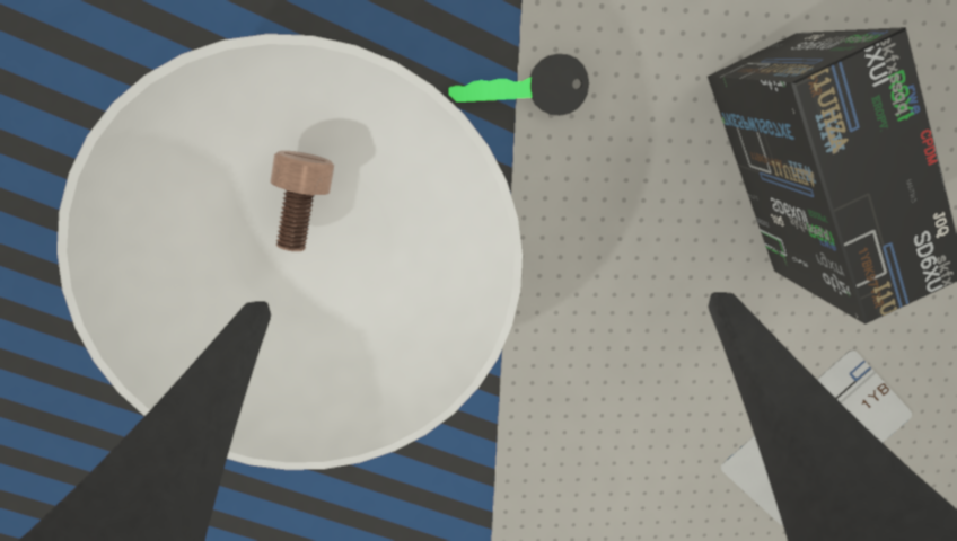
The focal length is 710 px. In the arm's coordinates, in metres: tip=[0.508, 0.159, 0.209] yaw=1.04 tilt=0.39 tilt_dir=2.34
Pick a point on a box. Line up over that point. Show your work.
Box: at (842, 167)
Where the gripper would land: (449, 192)
Error right in the picture ≈ 0.129 m
Error up in the picture ≈ 0.013 m
Picture right, in the arm's axes = (cos(yaw), sin(yaw)) = (cos(1.04), sin(1.04)) = (0.506, 0.862)
Picture up, in the arm's axes = (-sin(yaw), cos(yaw)) = (-0.862, 0.506)
Move = error right × picture right + error up × picture up = 0.129 × (0.506, 0.862) + 0.013 × (-0.862, 0.506) = (0.054, 0.118) m
New position = tip + move = (0.508, 0.159) + (0.054, 0.118) = (0.562, 0.277) m
Length of the move = √(0.054² + 0.118²) = 0.130 m
Already lined up (within 0.02 m)? 0.130 ≥ 0.02, so no
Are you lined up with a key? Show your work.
Key: at (538, 87)
Where the gripper would land: (449, 192)
Error right in the picture ≈ 0.038 m
Error up in the picture ≈ 0.038 m
Picture right, in the arm's axes = (cos(yaw), sin(yaw)) = (cos(1.04), sin(1.04)) = (0.506, 0.862)
Picture up, in the arm's axes = (-sin(yaw), cos(yaw)) = (-0.862, 0.506)
Move = error right × picture right + error up × picture up = 0.038 × (0.506, 0.862) + 0.038 × (-0.862, 0.506) = (-0.014, 0.052) m
New position = tip + move = (0.508, 0.159) + (-0.014, 0.052) = (0.494, 0.211) m
Length of the move = √((-0.014)² + 0.052²) = 0.054 m
Lined up (within 0.02 m)? 0.054 ≥ 0.02, so no
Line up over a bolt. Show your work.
Bolt: at (300, 188)
Where the gripper would land: (449, 192)
Error right in the picture ≈ -0.056 m
Error up in the picture ≈ 0.006 m
Picture right, in the arm's axes = (cos(yaw), sin(yaw)) = (cos(1.04), sin(1.04)) = (0.506, 0.862)
Picture up, in the arm's axes = (-sin(yaw), cos(yaw)) = (-0.862, 0.506)
Move = error right × picture right + error up × picture up = -0.056 × (0.506, 0.862) + 0.006 × (-0.862, 0.506) = (-0.034, -0.045) m
New position = tip + move = (0.508, 0.159) + (-0.034, -0.045) = (0.474, 0.114) m
Length of the move = √((-0.034)² + (-0.045)²) = 0.056 m
Already lined up (within 0.02 m)? 0.056 ≥ 0.02, so no
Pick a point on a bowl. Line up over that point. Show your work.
Bowl: at (363, 275)
Where the gripper would land: (449, 192)
Error right in the picture ≈ -0.037 m
Error up in the picture ≈ -0.037 m
Picture right, in the arm's axes = (cos(yaw), sin(yaw)) = (cos(1.04), sin(1.04)) = (0.506, 0.862)
Picture up, in the arm's axes = (-sin(yaw), cos(yaw)) = (-0.862, 0.506)
Move = error right × picture right + error up × picture up = -0.037 × (0.506, 0.862) + (-0.037) × (-0.862, 0.506) = (0.013, -0.051) m
New position = tip + move = (0.508, 0.159) + (0.013, -0.051) = (0.521, 0.108) m
Length of the move = √(0.013² + (-0.051)²) = 0.053 m
Already lined up (within 0.02 m)? 0.053 ≥ 0.02, so no
